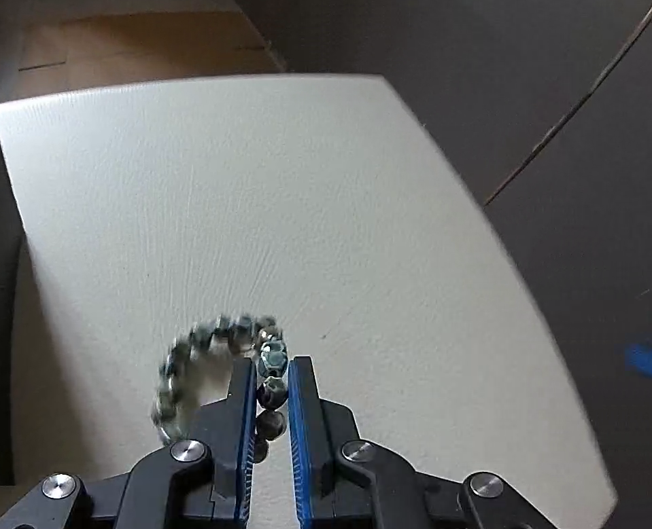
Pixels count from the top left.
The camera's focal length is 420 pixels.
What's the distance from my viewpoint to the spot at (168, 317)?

About 6.3 inches.

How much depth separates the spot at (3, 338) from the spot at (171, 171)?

About 3.2 inches.

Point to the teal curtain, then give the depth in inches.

No teal curtain in this image.

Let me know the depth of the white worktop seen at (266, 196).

About 8.3 inches.

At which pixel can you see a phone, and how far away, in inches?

No phone in view.

